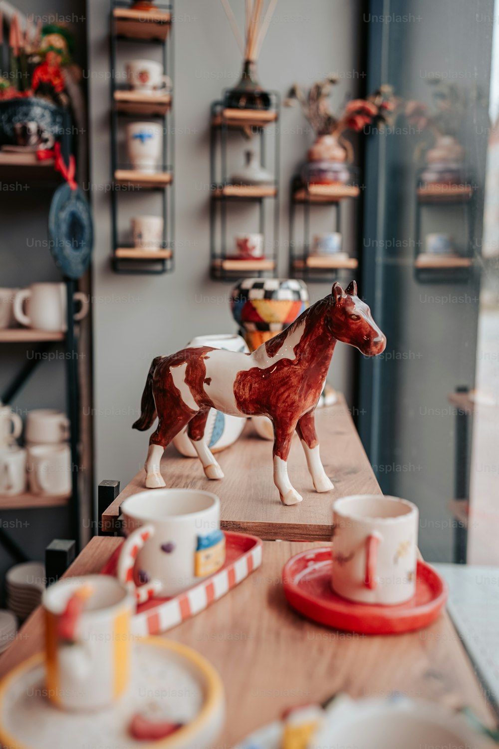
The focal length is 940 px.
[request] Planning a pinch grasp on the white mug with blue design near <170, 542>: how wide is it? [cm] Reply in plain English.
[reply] To fit around the white mug with blue design near <170, 542>, the fingers should spread 9.6 centimetres.
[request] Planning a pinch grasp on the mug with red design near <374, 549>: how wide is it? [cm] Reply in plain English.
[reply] To fit around the mug with red design near <374, 549>, the fingers should spread 7.0 centimetres.
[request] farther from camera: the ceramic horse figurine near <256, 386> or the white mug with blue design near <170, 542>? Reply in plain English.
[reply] Out of the ceramic horse figurine near <256, 386> and the white mug with blue design near <170, 542>, the one further from the camera is the ceramic horse figurine.
